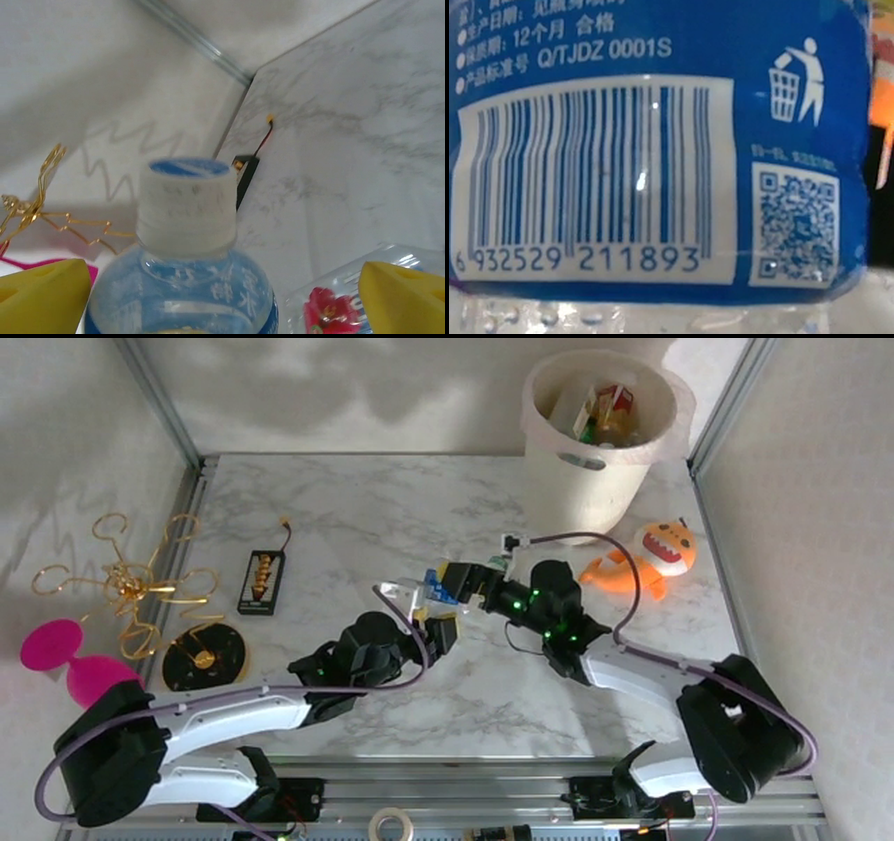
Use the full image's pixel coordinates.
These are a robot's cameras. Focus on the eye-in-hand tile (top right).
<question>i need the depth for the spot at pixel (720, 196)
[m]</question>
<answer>Approx. 0.061 metres.</answer>
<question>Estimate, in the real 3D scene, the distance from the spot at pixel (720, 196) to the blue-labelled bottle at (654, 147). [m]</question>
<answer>Approx. 0.009 metres.</answer>
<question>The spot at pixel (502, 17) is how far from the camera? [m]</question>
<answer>Approx. 0.068 metres.</answer>
